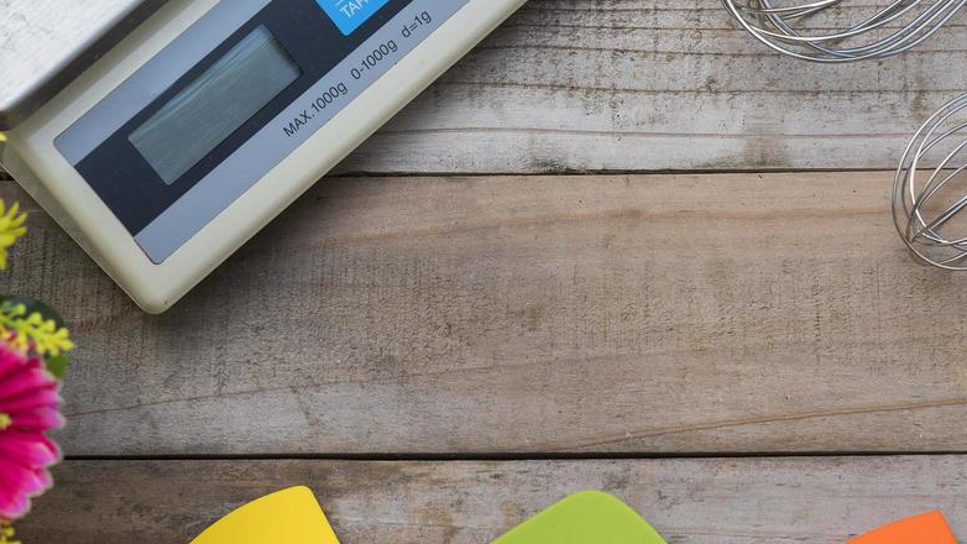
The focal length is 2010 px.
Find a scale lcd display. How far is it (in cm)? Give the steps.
Pixel: (214, 105)
Edges: (145, 160), (283, 47)
Apparent size = √((283 - 145)² + (160 - 47)²) = 178 px
Physical size ≈ 5.1 cm
Depth = focal length × physical size / apparent size = 2010 × 5.1 / 178 = 57.6 cm
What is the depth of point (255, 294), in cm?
60.9
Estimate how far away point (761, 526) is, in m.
0.595
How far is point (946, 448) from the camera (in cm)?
59.7
